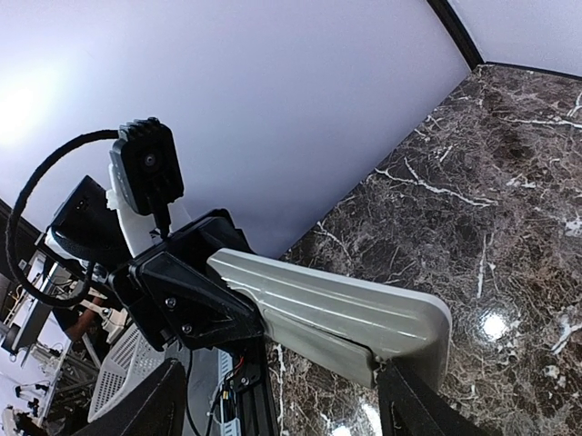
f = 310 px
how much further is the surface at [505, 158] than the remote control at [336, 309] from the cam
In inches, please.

10 inches

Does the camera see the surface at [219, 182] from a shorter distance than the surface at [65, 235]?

no

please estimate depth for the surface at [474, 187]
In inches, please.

15 inches

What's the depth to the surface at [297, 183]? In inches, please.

25 inches

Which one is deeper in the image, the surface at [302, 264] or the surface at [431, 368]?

the surface at [302, 264]

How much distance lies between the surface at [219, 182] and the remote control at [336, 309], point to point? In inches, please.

21 inches

